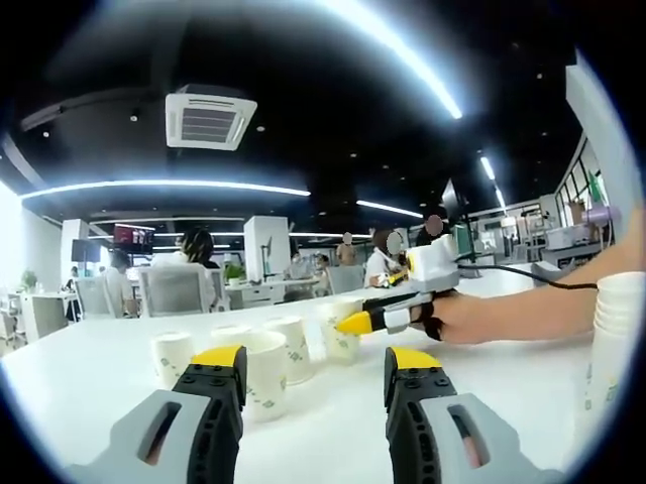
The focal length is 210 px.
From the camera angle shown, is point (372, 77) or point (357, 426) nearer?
point (357, 426)

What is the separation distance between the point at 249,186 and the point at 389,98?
279.7cm

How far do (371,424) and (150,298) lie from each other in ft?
4.314

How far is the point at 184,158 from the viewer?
8.383 feet

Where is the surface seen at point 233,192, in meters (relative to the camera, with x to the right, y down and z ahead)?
(-1.823, -1.284, 4.133)

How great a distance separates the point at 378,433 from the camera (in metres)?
0.129

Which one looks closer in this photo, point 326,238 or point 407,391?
point 407,391

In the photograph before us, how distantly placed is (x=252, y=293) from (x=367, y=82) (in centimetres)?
281.6

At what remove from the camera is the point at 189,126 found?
1.682 meters

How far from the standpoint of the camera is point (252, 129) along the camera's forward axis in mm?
2272

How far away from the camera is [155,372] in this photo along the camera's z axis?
8.91 inches

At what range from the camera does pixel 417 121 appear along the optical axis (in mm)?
2231

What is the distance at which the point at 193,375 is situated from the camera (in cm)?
7.2

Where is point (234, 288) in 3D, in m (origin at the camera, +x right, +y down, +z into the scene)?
(-1.073, 0.452, 2.517)

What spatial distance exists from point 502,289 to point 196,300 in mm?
1490

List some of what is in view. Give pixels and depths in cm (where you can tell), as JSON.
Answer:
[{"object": "standing cups", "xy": [264, 373], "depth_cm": 15.6}, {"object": "white table", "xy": [81, 378]}]

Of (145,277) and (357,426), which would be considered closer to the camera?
(357,426)

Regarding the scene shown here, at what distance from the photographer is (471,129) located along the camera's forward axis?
2160mm
